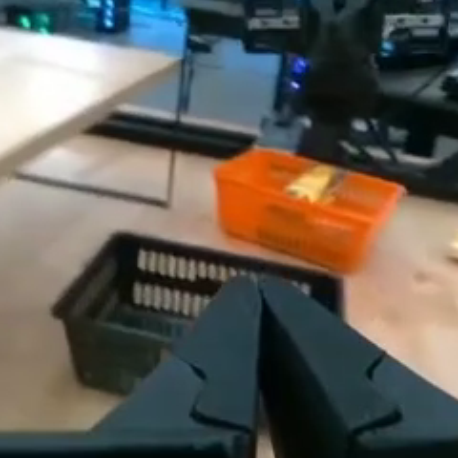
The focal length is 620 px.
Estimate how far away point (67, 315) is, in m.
0.339
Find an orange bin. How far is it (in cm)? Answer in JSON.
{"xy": [319, 231], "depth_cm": 53.7}
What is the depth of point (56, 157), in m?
0.732
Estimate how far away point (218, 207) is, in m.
0.578
